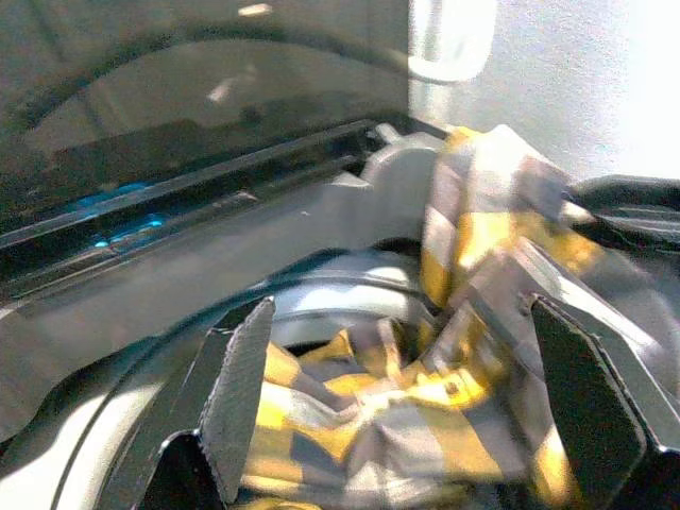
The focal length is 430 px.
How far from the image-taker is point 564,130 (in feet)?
2.041

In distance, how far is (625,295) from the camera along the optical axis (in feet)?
0.871

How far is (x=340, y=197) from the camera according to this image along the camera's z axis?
1.138ft

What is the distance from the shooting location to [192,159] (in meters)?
0.291

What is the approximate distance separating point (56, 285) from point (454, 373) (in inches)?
10.24

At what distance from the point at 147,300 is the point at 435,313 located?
9.65 inches

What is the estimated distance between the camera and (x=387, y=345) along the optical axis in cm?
44.6

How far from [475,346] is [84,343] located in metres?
0.252

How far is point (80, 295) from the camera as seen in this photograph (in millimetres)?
248

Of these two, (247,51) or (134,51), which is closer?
(134,51)

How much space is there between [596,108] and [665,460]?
0.641 metres

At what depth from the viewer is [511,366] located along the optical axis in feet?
0.878

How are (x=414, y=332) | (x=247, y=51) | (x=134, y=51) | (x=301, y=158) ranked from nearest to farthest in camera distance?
(x=134, y=51)
(x=247, y=51)
(x=301, y=158)
(x=414, y=332)

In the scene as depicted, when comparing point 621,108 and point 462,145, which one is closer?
point 462,145

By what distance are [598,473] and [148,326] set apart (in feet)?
0.934

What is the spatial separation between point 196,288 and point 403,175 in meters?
0.188

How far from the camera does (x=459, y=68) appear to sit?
0.433 meters

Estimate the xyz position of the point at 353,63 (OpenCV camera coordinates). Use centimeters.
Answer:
(0.7, -15.0, 33.4)

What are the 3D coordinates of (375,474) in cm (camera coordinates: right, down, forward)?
(1.9, 13.1, 25.4)

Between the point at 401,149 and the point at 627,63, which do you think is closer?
the point at 401,149

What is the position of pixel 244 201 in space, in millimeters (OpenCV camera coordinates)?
(-72, -39, 310)

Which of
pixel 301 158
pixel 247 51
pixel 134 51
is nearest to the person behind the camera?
pixel 134 51

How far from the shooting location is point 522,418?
26.5cm
